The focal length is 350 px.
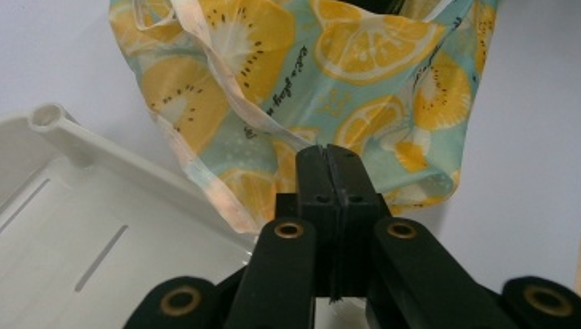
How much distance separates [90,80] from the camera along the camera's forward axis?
8.59 inches

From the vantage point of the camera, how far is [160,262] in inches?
6.50

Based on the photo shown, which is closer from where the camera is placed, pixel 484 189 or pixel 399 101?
pixel 399 101

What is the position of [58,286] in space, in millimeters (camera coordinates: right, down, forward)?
(-108, 57, 161)

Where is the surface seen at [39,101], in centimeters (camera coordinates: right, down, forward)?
(-15.6, -3.9, 21.2)

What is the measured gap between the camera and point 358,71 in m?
0.130

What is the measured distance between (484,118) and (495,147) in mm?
19

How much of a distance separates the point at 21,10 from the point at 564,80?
1.224 feet

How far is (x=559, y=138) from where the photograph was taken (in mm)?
194

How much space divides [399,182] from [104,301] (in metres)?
0.140

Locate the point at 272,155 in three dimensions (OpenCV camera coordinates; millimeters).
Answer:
(-7, -3, 126)

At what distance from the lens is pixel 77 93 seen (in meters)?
0.214

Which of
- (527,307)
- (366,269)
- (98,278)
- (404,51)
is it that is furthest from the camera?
(98,278)

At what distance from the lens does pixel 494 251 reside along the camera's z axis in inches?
6.56

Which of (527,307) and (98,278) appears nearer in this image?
(527,307)

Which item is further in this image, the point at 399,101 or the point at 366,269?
the point at 399,101

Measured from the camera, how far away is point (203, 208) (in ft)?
0.505

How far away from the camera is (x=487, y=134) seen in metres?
0.194

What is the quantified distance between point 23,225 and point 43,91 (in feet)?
0.293

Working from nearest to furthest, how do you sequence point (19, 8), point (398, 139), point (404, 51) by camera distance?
point (404, 51), point (398, 139), point (19, 8)

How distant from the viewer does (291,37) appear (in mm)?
126

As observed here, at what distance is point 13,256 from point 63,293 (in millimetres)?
34

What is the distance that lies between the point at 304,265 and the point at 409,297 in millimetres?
18
